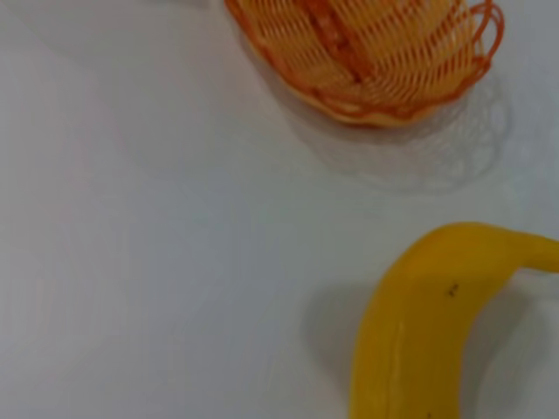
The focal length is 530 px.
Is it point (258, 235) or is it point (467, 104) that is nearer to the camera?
point (258, 235)

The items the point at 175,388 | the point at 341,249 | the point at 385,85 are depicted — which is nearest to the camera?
the point at 175,388

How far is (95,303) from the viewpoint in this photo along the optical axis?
222mm

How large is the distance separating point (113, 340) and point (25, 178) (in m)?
0.090

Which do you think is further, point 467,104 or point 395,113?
point 467,104

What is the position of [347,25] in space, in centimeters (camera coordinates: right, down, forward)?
(3.5, -10.4, 29.9)

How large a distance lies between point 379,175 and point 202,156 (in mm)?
87

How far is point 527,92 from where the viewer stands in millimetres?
290

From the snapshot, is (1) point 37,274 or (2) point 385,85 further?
(2) point 385,85

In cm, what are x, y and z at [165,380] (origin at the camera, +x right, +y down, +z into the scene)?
(-4.7, 6.7, 20.9)

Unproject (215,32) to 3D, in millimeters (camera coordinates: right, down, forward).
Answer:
(-39, -99, 296)

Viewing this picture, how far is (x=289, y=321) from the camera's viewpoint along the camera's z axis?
223 millimetres

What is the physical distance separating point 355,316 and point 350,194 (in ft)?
0.196

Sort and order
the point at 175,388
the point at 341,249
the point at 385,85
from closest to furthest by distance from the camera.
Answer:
the point at 175,388
the point at 341,249
the point at 385,85

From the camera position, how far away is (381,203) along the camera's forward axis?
0.252 m

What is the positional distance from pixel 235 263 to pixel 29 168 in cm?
10.8

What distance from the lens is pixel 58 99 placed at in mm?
269

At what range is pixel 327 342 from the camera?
0.220 meters

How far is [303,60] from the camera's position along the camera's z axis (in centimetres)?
28.6

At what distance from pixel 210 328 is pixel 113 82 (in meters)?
0.141

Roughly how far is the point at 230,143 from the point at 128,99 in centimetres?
5.8

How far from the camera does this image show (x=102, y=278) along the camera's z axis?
0.227 metres

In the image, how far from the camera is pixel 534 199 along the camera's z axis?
0.260 metres
